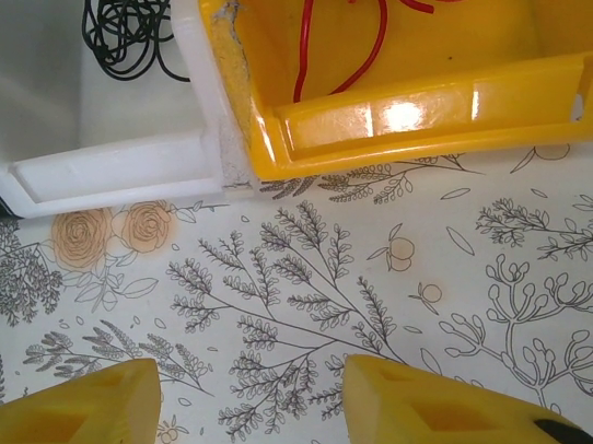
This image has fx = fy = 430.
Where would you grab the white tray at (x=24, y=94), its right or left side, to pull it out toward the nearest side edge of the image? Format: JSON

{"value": "left"}

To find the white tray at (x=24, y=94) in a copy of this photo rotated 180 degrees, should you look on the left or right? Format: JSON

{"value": "right"}

